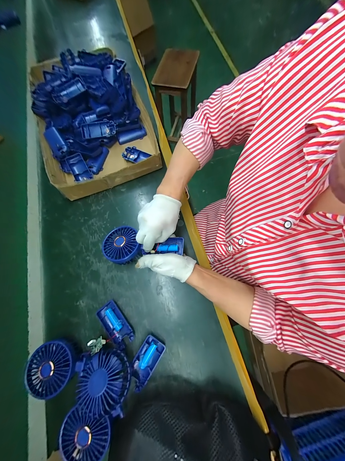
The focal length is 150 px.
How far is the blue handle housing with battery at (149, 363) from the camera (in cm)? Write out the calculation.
Edges: (161, 342), (135, 390)
Actual span ≈ 11.6 cm
Span in pixels = sqrt((161 - 135)^2 + (390 - 342)^2) = 55 px
Depth = focal length * actual span / span in pixels = 150 * 11.6 / 55 = 31.6 cm
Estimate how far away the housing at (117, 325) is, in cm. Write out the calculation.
Edges: (99, 309), (124, 348)
Actual span ≈ 10.4 cm
Span in pixels = sqrt((124 - 99)^2 + (348 - 309)^2) = 46 px
Depth = focal length * actual span / span in pixels = 150 * 10.4 / 46 = 33.9 cm
